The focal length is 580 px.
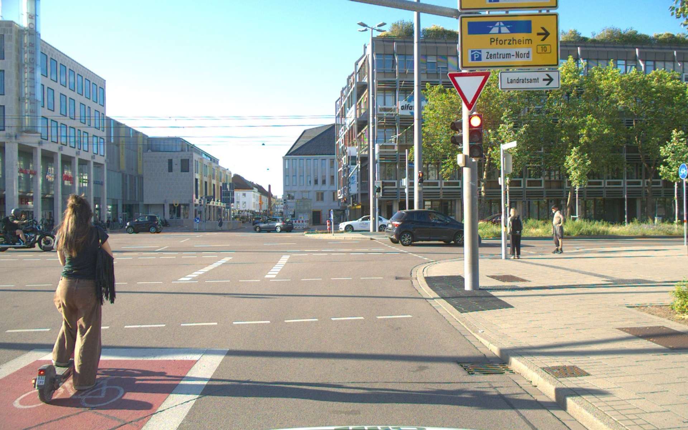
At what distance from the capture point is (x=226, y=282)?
40.5 feet

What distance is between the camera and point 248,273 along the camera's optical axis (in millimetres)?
14350

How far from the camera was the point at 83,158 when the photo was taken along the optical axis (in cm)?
7774

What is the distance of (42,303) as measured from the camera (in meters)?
9.58

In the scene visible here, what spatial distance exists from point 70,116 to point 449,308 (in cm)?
7562

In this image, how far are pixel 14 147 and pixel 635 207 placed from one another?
70.7 meters

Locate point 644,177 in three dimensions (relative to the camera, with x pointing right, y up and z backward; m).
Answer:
(35.44, 3.84, -69.54)

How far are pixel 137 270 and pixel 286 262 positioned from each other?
4461mm

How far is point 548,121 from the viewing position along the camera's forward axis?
60224 millimetres

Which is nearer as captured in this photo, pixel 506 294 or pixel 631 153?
pixel 506 294

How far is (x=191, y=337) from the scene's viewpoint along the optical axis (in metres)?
7.00

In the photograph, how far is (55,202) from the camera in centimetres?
7024

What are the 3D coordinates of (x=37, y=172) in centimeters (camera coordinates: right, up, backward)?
(-3507, 416, -6510)

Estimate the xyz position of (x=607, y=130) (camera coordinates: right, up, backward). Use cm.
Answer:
(2399, 717, -5386)

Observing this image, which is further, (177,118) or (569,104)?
(569,104)

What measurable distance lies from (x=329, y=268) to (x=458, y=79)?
20.5 feet

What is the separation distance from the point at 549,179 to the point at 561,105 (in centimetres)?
967

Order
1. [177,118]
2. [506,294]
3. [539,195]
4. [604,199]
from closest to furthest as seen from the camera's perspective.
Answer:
[506,294] < [177,118] < [539,195] < [604,199]

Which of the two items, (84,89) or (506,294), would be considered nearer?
(506,294)

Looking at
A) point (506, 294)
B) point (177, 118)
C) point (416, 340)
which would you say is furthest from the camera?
point (177, 118)

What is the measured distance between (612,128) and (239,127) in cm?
3617

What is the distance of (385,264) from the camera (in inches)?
646

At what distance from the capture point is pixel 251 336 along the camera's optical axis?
281 inches
